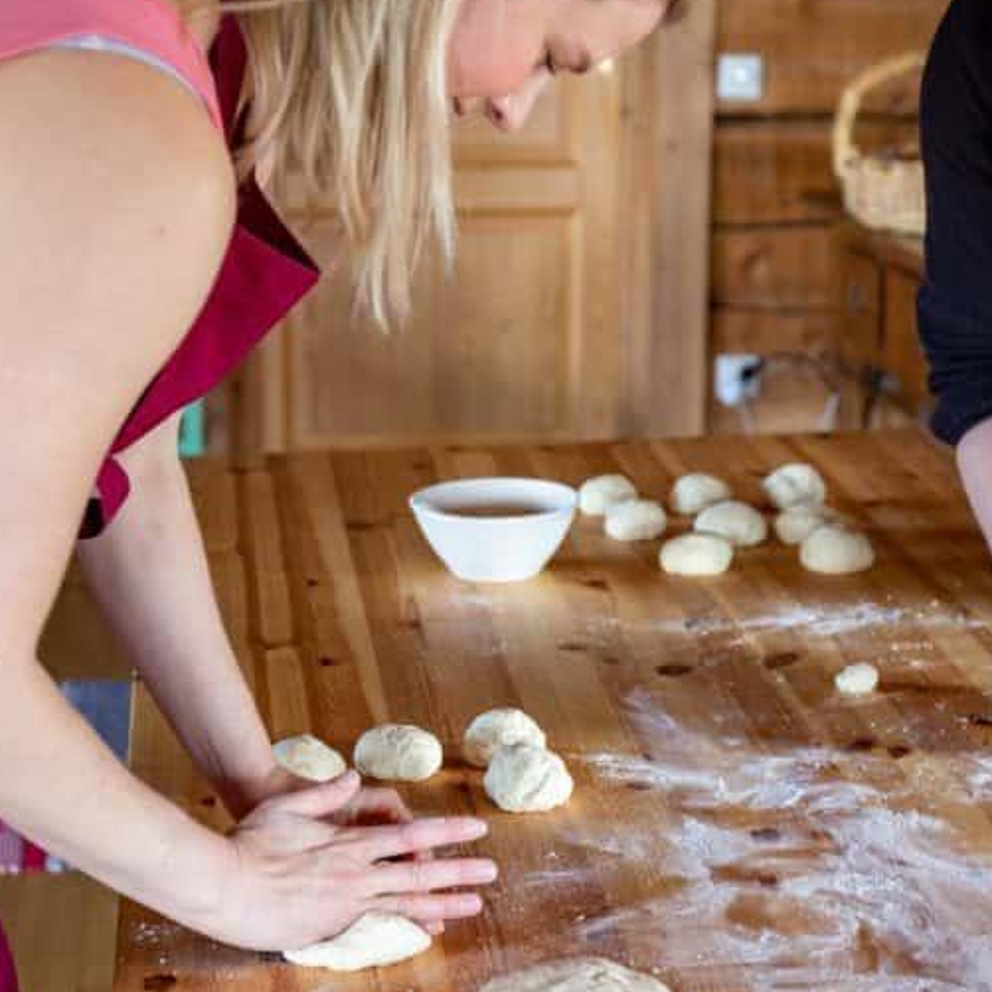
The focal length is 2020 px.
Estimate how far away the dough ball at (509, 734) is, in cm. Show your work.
Edges: (462, 751), (538, 725)
Real size ≈ 5.7 cm
Size in pixels = √((538 - 462)² + (751 - 725)²) = 80 px
Depth = focal length × real size / size in pixels = 2020 × 5.7 / 80 = 143.9 cm
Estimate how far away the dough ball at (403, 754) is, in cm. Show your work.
Edges: (352, 754), (444, 754)
Real size ≈ 6.4 cm
Size in pixels = 444 - 352 = 92 px
Depth = focal length × real size / size in pixels = 2020 × 6.4 / 92 = 140.5 cm
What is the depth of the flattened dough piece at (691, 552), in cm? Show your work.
Edges: (660, 550), (733, 561)
Real size ≈ 6.7 cm
Size in pixels = √((733 - 660)² + (561 - 550)²) = 74 px
Depth = focal length × real size / size in pixels = 2020 × 6.7 / 74 = 182.9 cm
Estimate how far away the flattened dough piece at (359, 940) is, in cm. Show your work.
Edges: (289, 963), (425, 929)
Real size ≈ 8.0 cm
Size in pixels = √((425 - 289)² + (963 - 929)²) = 140 px
Depth = focal length × real size / size in pixels = 2020 × 8.0 / 140 = 115.4 cm
